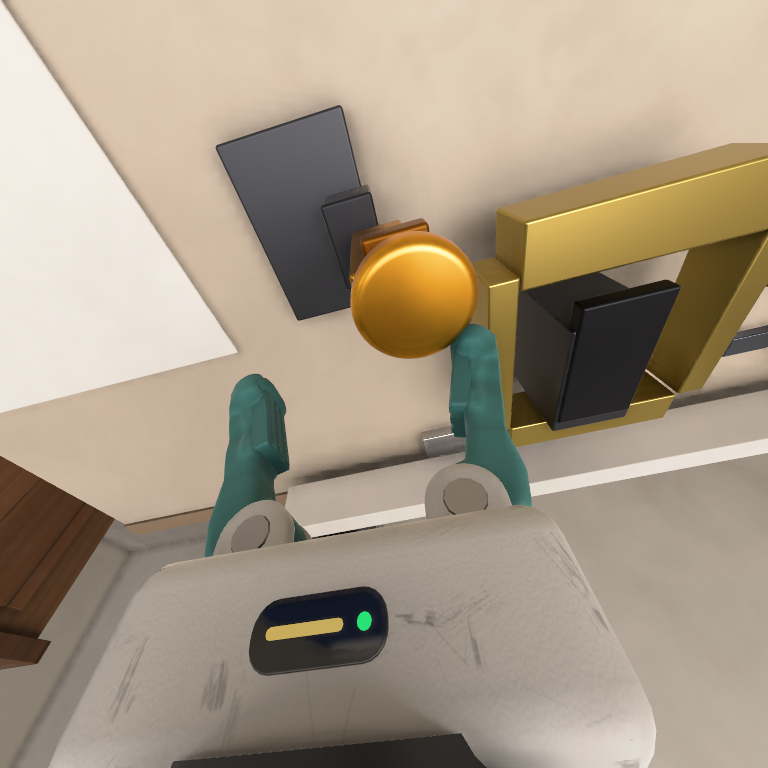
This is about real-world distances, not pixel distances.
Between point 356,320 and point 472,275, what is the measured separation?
0.132 ft

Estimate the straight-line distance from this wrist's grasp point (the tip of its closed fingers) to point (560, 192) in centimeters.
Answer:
17.1

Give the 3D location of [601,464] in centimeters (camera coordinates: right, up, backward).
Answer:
(23.8, -8.8, -31.8)

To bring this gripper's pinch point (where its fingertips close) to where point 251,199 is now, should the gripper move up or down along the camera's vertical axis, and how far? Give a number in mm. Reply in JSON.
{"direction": "up", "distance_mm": 115}

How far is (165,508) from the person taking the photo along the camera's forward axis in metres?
0.441

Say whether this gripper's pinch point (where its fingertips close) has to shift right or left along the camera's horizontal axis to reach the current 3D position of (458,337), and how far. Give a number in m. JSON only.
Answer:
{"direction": "right", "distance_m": 0.036}

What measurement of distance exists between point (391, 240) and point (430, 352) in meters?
0.041

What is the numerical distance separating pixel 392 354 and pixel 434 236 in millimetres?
41

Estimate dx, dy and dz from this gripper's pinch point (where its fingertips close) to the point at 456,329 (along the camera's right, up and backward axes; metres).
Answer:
(0.035, 0.013, 0.019)

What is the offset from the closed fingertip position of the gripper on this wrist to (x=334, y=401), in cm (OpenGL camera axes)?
(-4.7, -2.6, -20.6)

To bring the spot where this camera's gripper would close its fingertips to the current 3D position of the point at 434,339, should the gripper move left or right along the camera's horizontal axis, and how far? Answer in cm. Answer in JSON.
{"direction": "right", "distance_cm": 2.7}

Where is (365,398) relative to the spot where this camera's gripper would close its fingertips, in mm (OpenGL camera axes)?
(-12, -22, -206)

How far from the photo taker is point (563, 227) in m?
0.156

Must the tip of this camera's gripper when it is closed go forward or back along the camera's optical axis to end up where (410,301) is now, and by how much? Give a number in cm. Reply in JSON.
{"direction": "back", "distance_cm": 2.7}

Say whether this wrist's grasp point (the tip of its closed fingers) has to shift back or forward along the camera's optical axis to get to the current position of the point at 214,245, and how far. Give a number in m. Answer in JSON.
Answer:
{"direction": "forward", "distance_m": 0.097}

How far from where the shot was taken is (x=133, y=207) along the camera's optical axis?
198mm

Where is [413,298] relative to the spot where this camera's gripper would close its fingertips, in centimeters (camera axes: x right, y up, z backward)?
(1.9, 2.2, 2.8)

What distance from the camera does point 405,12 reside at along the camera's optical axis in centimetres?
15.5

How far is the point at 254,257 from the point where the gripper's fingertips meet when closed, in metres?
0.167

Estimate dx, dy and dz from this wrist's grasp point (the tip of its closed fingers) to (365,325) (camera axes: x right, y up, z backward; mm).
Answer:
(3, 14, 23)
